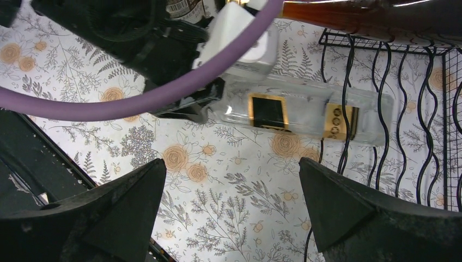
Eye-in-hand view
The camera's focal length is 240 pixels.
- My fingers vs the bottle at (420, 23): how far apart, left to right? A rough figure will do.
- right: 7 inches
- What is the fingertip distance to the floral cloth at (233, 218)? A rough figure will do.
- 9 inches
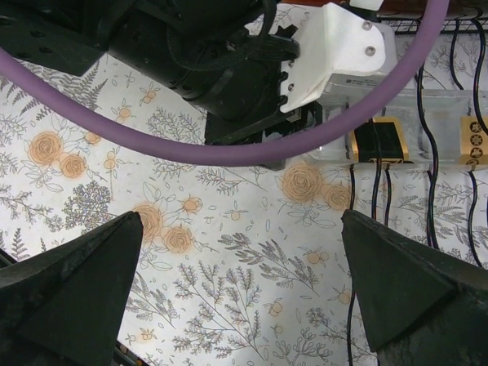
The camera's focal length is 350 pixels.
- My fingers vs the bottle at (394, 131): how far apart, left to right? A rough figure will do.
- right: 5 inches
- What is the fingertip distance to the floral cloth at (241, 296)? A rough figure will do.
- 9 inches
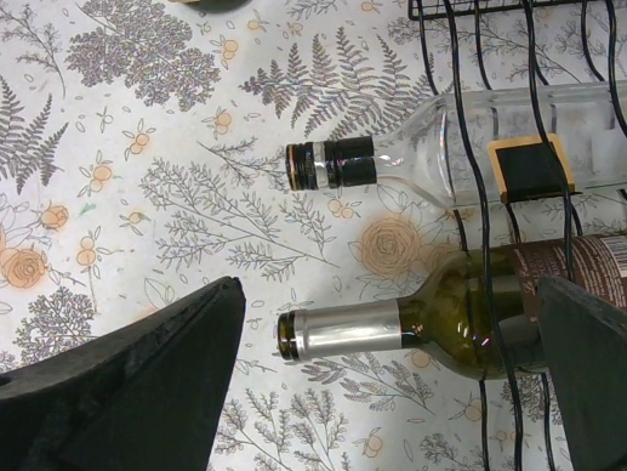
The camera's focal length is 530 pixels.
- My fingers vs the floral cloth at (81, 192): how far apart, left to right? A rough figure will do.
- left: 9 inches
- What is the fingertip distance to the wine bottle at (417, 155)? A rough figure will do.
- 6 inches
